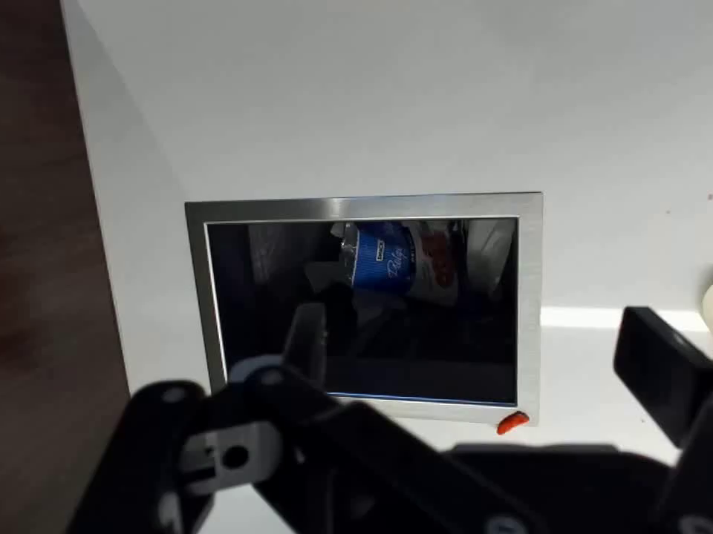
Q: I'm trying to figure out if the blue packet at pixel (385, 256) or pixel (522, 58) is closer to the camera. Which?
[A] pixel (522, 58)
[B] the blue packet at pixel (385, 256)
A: A
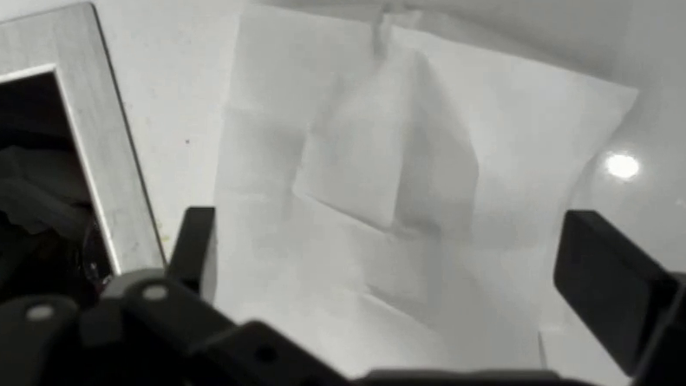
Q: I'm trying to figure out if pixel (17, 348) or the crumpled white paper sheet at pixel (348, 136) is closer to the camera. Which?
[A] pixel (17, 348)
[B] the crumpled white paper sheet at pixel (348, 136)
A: A
